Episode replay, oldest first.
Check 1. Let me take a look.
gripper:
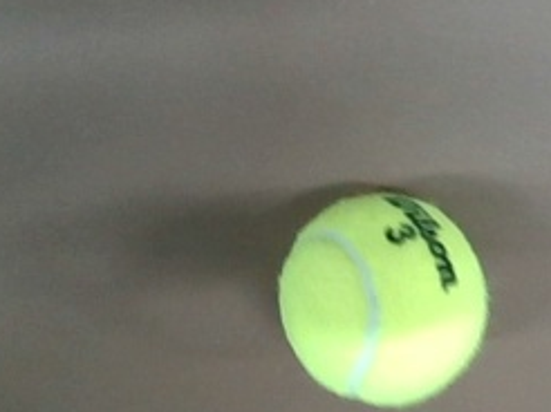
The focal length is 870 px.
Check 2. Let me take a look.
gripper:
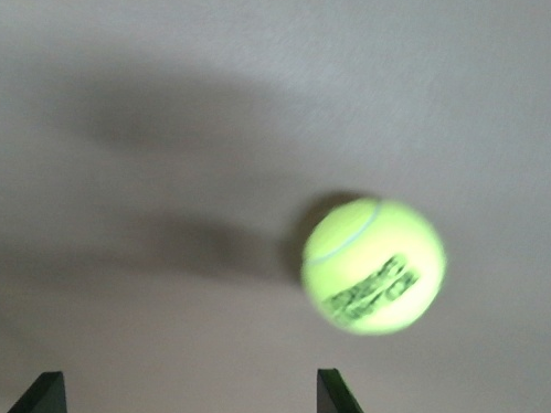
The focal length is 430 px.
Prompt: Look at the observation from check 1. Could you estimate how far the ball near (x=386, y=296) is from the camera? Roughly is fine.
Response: 254mm

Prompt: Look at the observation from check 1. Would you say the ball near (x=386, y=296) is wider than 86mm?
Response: nope

